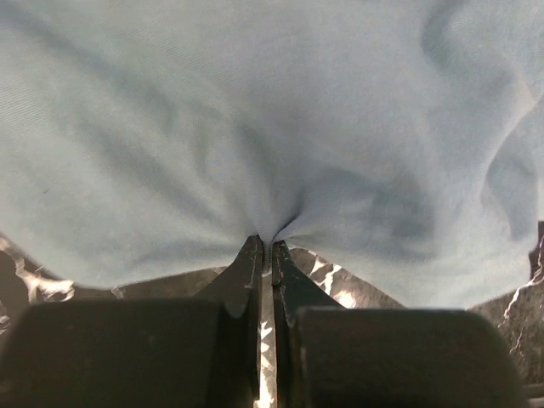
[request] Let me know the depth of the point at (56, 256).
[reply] 16.3 cm.
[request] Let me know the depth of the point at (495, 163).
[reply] 15.1 cm.
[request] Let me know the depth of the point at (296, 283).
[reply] 9.5 cm.
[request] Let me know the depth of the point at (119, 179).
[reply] 14.9 cm.
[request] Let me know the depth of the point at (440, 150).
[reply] 14.3 cm.
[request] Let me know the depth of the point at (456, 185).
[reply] 14.8 cm.
